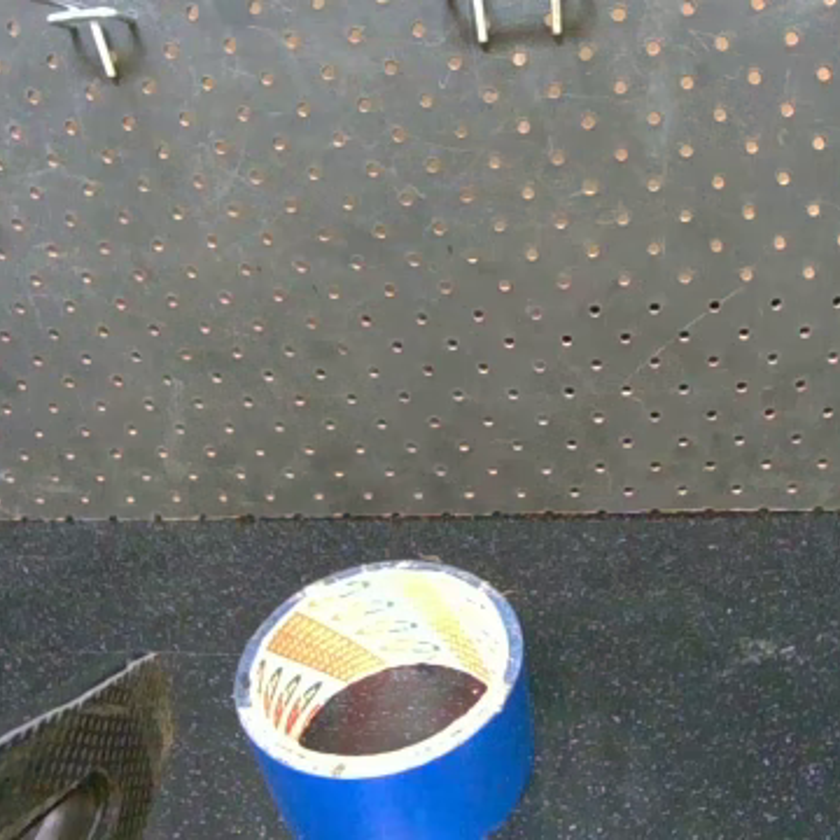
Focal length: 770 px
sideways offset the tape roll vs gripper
2.4 in left
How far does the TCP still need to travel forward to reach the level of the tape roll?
5.4 in
